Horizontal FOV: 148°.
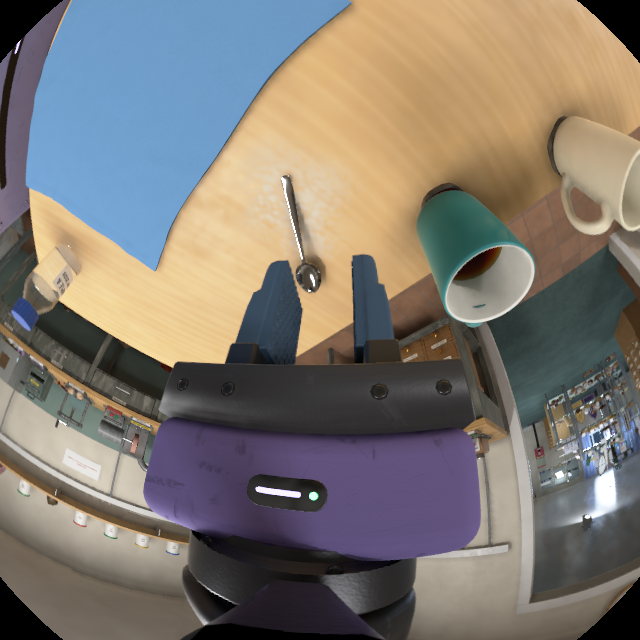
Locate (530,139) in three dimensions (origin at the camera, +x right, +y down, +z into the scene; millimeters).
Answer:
(198, -170, 126)

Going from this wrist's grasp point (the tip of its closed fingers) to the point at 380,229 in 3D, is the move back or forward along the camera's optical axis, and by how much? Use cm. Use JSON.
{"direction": "forward", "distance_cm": 10.2}

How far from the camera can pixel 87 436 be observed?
3.920 feet

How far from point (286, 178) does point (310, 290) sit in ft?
0.441

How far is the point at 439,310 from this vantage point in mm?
1557

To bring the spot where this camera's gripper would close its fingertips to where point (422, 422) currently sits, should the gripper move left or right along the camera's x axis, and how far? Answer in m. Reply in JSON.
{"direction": "right", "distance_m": 0.023}

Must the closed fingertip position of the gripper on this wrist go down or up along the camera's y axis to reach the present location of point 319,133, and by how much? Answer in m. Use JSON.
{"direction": "up", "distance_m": 0.135}

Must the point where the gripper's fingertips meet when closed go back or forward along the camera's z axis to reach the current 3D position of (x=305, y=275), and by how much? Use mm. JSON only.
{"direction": "forward", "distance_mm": 151}

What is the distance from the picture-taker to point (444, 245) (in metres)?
0.155

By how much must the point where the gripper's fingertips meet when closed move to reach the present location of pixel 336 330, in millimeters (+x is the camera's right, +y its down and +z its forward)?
(22, 34, 230)

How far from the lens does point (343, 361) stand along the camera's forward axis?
2110mm

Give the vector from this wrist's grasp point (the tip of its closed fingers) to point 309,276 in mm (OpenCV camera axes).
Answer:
(-15, -32, 152)

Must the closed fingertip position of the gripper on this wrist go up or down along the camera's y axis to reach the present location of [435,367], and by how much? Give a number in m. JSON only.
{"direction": "down", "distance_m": 0.032}

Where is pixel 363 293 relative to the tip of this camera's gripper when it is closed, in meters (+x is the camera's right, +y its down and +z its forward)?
(0.014, 0.008, -0.036)

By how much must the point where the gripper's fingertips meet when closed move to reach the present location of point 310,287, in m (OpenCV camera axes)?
(-0.014, -0.020, 0.160)

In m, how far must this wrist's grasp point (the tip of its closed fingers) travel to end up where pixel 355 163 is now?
0.131

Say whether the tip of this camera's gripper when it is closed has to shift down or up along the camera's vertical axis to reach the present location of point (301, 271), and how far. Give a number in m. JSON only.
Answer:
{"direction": "up", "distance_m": 0.036}

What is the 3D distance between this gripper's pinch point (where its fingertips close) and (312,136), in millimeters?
138
